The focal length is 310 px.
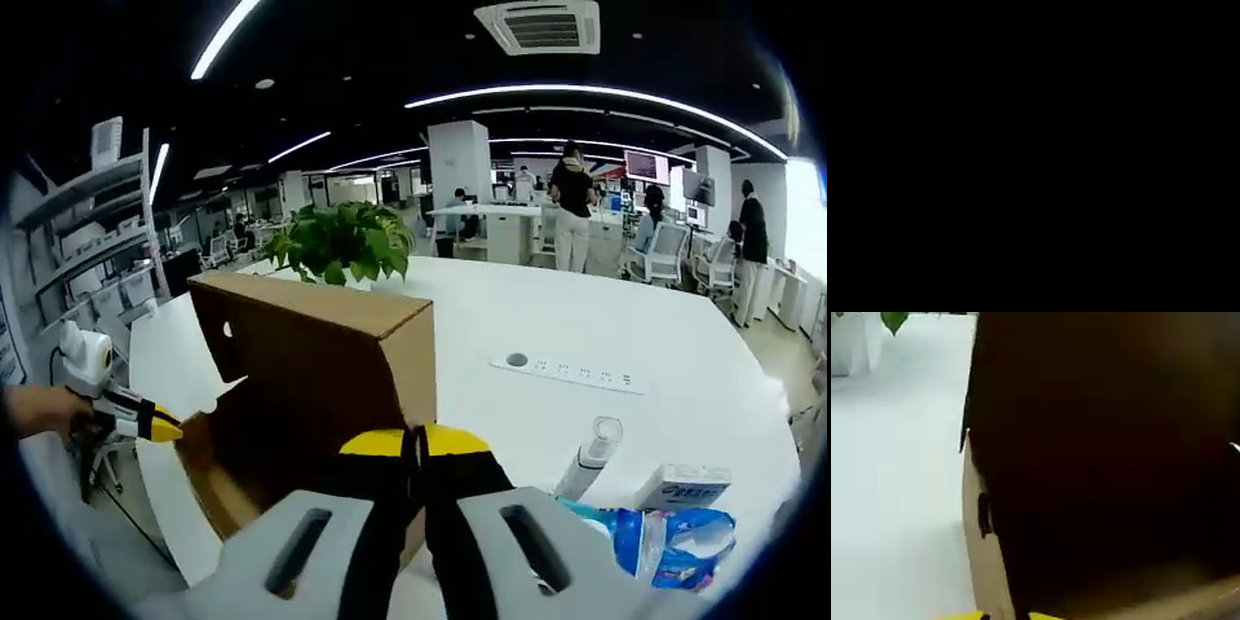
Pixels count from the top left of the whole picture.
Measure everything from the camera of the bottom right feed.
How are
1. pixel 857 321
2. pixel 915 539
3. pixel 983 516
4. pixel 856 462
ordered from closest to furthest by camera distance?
pixel 983 516 → pixel 915 539 → pixel 856 462 → pixel 857 321

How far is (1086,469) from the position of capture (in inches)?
9.84

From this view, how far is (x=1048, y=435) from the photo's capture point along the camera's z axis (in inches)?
8.66

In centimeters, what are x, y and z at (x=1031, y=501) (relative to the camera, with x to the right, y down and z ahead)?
(-0.4, 3.1, 25.6)

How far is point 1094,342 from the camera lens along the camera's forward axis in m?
0.20

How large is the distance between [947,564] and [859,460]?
0.538 feet

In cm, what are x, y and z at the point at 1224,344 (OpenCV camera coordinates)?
(17.1, -10.8, 21.8)

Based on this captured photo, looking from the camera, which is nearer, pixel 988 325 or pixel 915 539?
pixel 988 325

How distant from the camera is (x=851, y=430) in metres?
0.33

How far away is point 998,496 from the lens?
0.793 ft

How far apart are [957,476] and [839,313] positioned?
0.33 metres

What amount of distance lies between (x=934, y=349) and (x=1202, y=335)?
0.56 metres

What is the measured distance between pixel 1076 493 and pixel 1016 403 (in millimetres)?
104

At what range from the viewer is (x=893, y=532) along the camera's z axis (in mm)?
232

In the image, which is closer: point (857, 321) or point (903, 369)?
point (857, 321)

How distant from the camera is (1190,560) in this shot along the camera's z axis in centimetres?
26.8

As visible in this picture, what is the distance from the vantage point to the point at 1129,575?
242 mm
